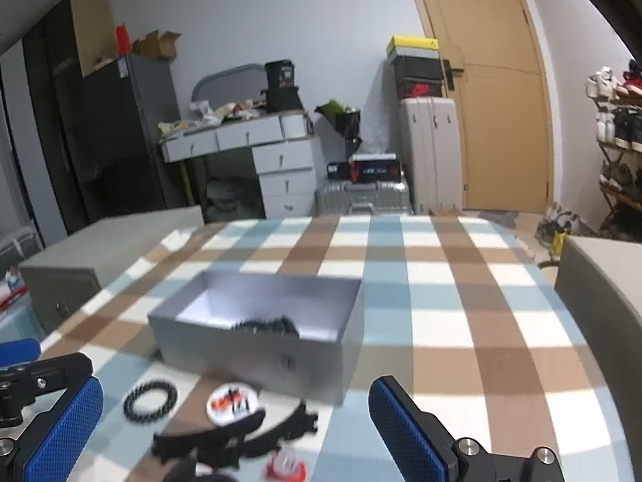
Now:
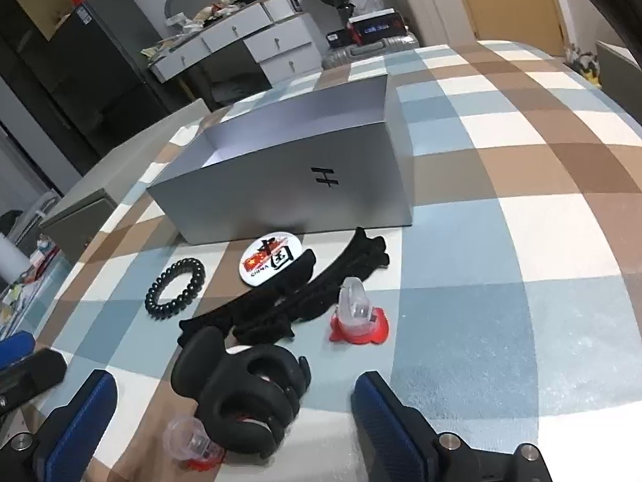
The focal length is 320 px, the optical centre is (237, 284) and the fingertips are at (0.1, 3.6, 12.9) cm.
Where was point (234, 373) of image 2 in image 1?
out of view
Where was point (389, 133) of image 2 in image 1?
[341, 345]
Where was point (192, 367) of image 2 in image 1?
[177, 481]
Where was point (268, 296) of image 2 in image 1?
[226, 436]
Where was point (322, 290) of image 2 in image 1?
[266, 442]
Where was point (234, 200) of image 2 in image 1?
[213, 351]
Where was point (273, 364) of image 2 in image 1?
out of view
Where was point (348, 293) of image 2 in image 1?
[283, 451]
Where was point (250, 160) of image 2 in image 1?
[235, 334]
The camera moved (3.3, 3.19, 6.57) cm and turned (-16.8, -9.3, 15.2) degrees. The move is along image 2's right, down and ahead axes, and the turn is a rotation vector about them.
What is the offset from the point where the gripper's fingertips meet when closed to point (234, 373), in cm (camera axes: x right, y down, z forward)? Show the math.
In image 1: out of view, so can't triangulate
Depth ≈ 11.6 cm
Right of the camera = (x - centre x) · depth / focal length = (234 - 237) · 11.6 / 320 = -0.1 cm
Down from the camera = (y - centre y) · depth / focal length = (373 - 284) · 11.6 / 320 = 3.2 cm
Offset = (right, down, depth) - fingertips = (-0.1, 3.2, 11.6) - (0.1, 3.6, 12.9) = (-0.2, -0.4, -1.3) cm
Between the fingers? yes
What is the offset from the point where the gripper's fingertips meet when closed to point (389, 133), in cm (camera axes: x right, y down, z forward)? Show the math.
In image 1: (341, 345)
Lens distortion: too large to triangulate
Depth ≈ 12.4 cm
Right of the camera ≈ 7.0 cm
Down from the camera ≈ -7.0 cm
Offset = (right, down, depth) - fingertips = (7.0, -7.0, 12.4) - (0.1, 3.6, 12.9) = (6.9, -10.6, -0.5) cm
Between the fingers? no
